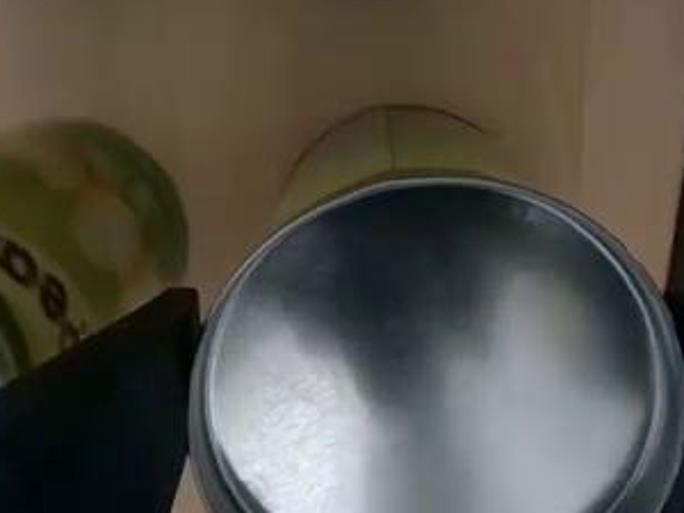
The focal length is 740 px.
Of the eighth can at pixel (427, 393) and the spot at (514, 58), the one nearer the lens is the eighth can at pixel (427, 393).
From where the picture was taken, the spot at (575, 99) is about 23 centimeters away.
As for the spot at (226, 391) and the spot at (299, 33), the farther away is the spot at (299, 33).
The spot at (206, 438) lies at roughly 10 centimeters from the camera.
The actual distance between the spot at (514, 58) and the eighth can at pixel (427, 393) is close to 15 centimeters.
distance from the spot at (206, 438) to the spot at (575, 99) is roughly 17 centimeters
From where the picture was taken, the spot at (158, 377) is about 9 centimeters away.
